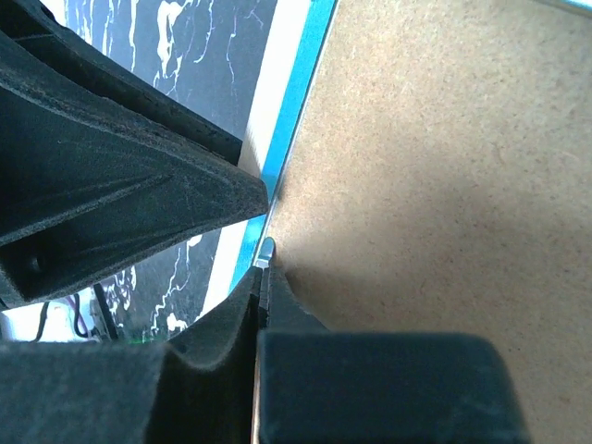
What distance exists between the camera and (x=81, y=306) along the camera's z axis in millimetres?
527

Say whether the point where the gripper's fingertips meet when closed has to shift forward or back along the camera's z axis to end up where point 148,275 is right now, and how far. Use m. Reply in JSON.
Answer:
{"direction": "forward", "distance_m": 0.172}

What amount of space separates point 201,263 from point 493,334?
6.93 inches

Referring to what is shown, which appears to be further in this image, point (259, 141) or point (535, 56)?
point (259, 141)

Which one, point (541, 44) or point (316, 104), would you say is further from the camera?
point (316, 104)

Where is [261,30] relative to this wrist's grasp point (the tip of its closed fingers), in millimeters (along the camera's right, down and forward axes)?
(-1, -92, 5)

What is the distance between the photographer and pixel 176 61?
218 millimetres

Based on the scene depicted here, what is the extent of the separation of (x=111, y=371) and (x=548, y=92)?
8.2 centimetres

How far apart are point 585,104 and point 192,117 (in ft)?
0.353

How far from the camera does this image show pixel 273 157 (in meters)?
0.133

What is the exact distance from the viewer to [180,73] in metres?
0.215

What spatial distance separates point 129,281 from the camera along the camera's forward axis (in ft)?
1.218

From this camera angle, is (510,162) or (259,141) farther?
(259,141)

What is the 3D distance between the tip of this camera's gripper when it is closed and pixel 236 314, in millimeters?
55

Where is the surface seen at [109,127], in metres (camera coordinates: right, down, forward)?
(-0.047, -0.024, 0.100)

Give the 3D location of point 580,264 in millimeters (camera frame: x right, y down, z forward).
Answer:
(52, 8, 74)

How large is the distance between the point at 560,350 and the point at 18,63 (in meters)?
0.129

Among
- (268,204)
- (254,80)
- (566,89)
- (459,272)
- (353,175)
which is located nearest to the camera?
(566,89)

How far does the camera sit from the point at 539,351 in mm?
82

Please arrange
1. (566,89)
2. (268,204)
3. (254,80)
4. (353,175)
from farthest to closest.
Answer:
(254,80) → (268,204) → (353,175) → (566,89)

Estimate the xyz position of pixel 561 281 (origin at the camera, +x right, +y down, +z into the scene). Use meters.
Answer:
(0.051, 0.011, 0.077)

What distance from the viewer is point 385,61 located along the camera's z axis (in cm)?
10.0

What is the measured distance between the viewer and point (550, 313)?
0.261ft

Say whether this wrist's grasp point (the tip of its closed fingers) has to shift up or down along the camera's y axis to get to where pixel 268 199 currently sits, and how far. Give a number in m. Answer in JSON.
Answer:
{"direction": "up", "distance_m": 0.027}

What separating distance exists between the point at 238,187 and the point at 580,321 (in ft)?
0.307

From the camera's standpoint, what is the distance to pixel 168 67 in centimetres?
22.7
